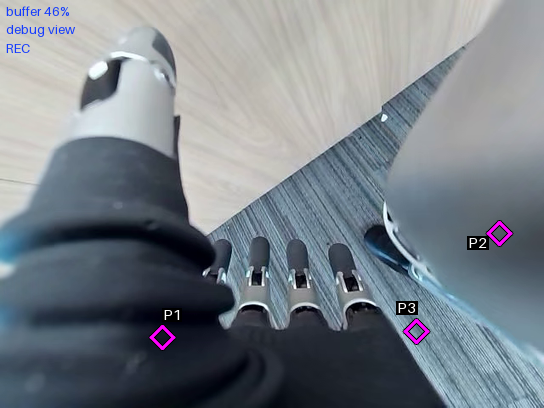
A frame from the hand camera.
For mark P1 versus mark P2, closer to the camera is mark P1.
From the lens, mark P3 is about 51.6 centimeters away.
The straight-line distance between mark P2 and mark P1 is 10.5 centimeters.
